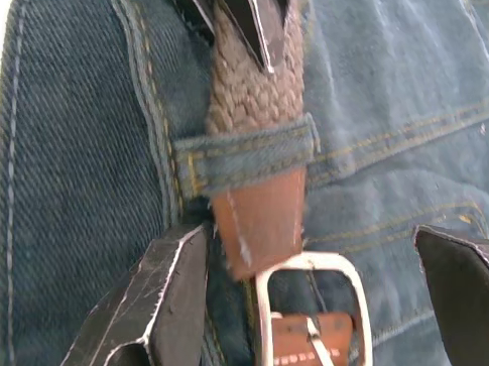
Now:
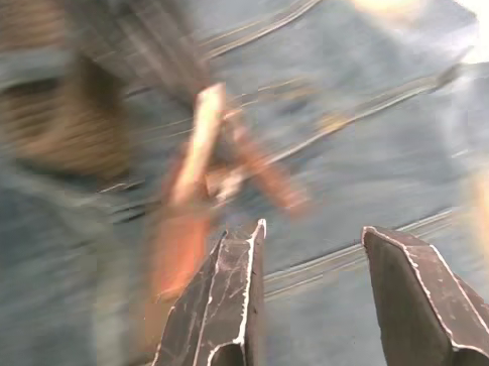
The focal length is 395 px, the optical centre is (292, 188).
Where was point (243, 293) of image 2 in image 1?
on the gripper
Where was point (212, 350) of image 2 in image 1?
on the gripper
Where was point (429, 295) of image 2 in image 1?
on the gripper
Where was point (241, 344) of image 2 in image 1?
on the gripper
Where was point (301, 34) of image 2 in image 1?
[479, 146]
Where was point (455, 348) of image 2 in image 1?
on the gripper
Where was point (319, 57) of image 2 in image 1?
out of view
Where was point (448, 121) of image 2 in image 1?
out of view
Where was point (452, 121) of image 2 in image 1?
out of view
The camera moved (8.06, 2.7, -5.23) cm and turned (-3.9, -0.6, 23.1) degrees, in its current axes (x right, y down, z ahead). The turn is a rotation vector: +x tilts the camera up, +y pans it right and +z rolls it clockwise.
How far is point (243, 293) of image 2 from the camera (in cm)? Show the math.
Same point in image 1: it moves with the camera, so can't triangulate
Estimated depth ≈ 6.8 cm
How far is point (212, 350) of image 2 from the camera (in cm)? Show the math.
Same point in image 1: it moves with the camera, so can't triangulate
Estimated depth ≈ 5.9 cm
